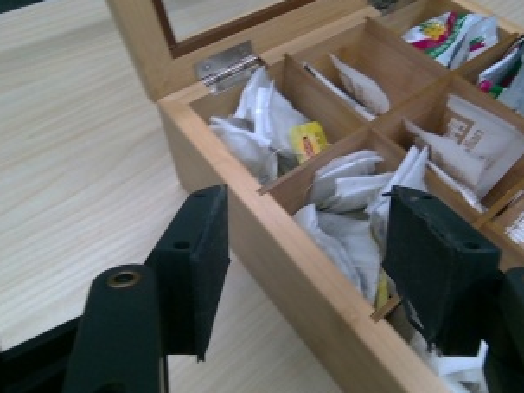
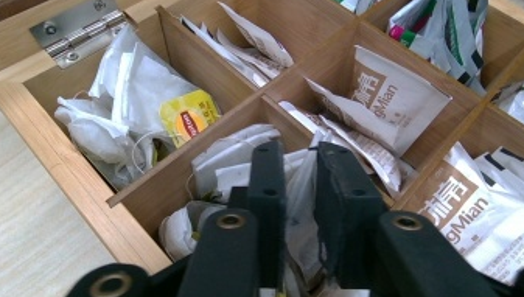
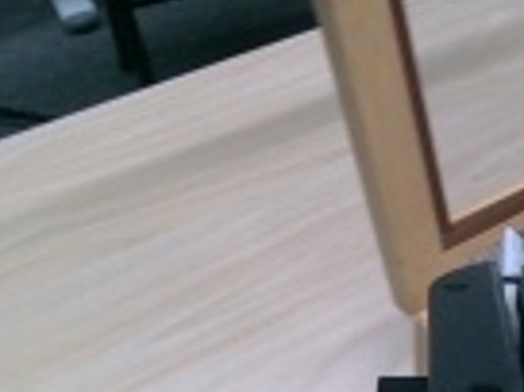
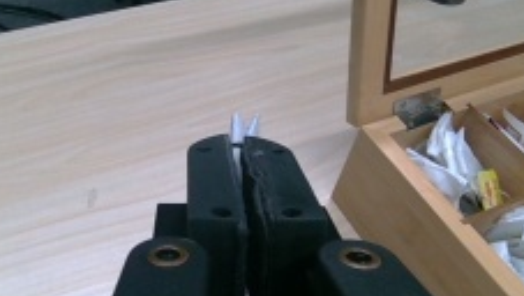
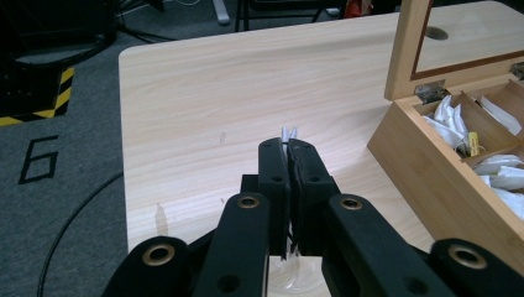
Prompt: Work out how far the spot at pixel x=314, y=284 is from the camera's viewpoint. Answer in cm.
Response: Its depth is about 22.6 cm.

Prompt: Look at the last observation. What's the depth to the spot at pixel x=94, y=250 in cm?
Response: Looks like 84.1 cm.

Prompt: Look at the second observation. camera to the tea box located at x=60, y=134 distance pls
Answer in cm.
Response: Approximately 12.7 cm.

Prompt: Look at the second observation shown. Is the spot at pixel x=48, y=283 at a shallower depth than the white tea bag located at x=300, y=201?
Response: nope

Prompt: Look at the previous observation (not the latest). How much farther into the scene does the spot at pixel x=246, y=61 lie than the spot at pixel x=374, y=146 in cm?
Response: By about 15.7 cm.

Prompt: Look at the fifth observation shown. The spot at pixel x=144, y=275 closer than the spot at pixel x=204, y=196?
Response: yep

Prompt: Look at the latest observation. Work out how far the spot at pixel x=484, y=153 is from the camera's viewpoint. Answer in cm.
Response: Its depth is about 22.9 cm.

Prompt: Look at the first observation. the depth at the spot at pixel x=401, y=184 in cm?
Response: Approximately 14.6 cm.

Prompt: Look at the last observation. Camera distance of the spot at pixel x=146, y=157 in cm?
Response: Estimated at 29.9 cm.

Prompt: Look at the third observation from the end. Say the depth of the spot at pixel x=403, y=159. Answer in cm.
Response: It's about 26.3 cm away.

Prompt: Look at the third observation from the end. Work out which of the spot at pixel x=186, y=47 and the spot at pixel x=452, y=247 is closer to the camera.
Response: I'd say the spot at pixel x=452, y=247.

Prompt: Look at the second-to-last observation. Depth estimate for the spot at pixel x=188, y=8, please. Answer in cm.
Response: It's roughly 52.0 cm from the lens.

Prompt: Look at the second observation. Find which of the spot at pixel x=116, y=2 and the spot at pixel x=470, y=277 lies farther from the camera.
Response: Farther: the spot at pixel x=116, y=2

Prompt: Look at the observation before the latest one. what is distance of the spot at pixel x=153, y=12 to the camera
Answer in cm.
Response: 50.9 cm, roughly.

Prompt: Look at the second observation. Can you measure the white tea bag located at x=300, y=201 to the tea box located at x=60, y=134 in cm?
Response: It's about 9.3 cm.

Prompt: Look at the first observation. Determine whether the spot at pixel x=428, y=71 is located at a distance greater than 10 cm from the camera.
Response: yep

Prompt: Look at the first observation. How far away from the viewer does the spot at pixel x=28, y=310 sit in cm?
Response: Somewhere near 21.5 cm.

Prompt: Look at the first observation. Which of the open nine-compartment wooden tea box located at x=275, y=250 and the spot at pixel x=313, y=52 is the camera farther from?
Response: The spot at pixel x=313, y=52 is further.

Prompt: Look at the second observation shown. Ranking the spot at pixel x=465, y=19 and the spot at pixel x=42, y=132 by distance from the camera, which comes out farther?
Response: The spot at pixel x=465, y=19, I'd say.

